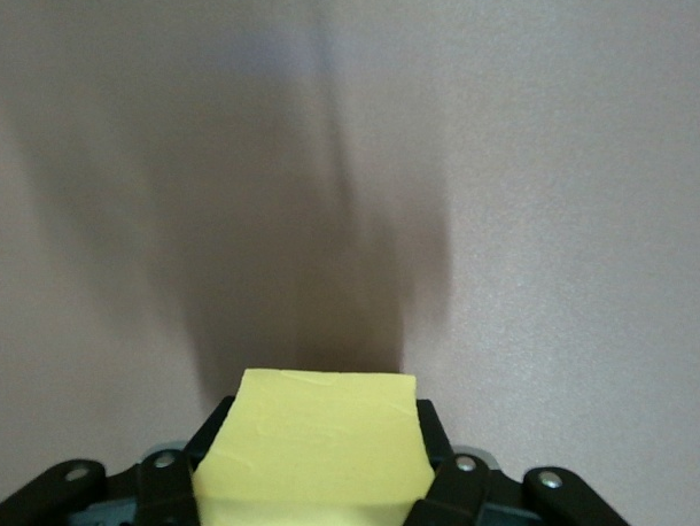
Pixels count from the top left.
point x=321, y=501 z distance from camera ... 10.6 cm
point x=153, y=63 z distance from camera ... 14.8 cm
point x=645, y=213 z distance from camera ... 14.9 cm
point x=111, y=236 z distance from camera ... 16.6 cm
